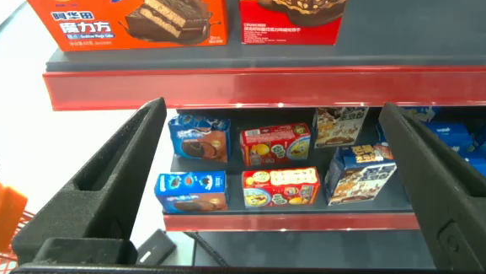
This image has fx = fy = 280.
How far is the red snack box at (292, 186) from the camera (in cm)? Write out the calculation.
Physical size ≈ 14.3 cm
Opposite edges: (244, 189), (319, 185)
Size in pixels = √((319 − 244)² + (189 − 185)²) = 75 px
Distance from the camera = focal length × physical size ÷ size in pixels = 280 × 14.3 ÷ 75 = 53.4 cm
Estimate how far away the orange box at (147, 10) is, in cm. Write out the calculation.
Physical size ≈ 16.4 cm
Opposite edges: (35, 10), (225, 10)
Size in pixels = 225 − 35 = 190 px
Distance from the camera = focal length × physical size ÷ size in pixels = 280 × 16.4 ÷ 190 = 24.2 cm
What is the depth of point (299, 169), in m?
0.549
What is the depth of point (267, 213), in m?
0.566
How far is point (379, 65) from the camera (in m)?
0.257
